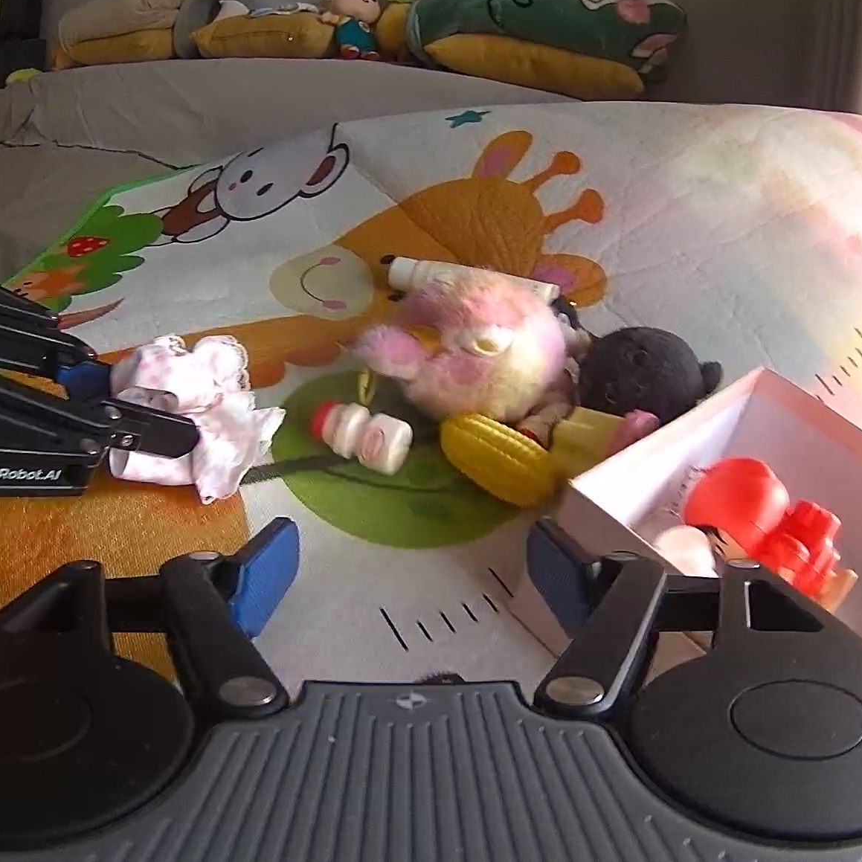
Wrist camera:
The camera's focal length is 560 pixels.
The plush doll near <475, 343> is approximately 0.083 m in width.
